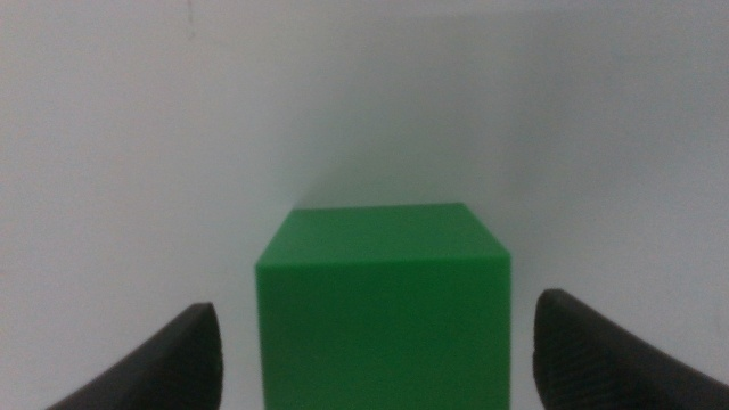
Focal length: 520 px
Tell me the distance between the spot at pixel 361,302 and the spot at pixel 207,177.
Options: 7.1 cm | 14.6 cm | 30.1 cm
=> 7.1 cm
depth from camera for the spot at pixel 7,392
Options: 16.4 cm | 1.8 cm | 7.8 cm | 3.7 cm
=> 16.4 cm
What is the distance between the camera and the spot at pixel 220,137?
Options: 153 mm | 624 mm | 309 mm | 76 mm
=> 153 mm
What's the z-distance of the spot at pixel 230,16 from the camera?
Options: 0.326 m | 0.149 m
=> 0.149 m
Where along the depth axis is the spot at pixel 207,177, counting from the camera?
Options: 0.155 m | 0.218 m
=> 0.155 m
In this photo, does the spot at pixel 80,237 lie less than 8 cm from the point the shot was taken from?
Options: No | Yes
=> No
